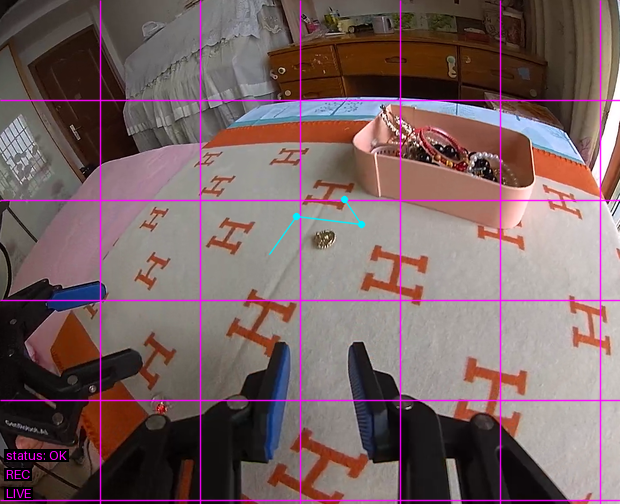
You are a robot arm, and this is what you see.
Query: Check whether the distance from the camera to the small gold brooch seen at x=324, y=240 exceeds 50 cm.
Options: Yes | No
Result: No
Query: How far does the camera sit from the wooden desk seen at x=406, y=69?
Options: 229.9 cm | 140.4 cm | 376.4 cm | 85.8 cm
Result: 85.8 cm
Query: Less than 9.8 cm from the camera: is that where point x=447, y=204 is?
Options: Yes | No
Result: No
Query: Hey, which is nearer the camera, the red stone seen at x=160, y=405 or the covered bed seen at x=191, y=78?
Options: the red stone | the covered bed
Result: the red stone
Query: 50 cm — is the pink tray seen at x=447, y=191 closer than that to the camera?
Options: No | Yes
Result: Yes
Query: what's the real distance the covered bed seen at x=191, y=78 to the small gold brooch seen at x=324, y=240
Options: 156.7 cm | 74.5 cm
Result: 156.7 cm
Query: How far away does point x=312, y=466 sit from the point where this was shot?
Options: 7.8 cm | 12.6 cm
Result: 12.6 cm
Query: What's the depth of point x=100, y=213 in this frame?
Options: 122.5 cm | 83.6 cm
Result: 83.6 cm
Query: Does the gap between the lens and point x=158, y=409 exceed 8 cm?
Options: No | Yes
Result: Yes
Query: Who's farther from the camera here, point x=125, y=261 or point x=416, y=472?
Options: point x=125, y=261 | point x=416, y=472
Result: point x=125, y=261
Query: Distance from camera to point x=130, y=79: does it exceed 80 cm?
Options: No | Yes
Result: Yes
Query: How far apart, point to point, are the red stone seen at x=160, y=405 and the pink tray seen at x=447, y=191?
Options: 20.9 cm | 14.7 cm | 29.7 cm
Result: 29.7 cm
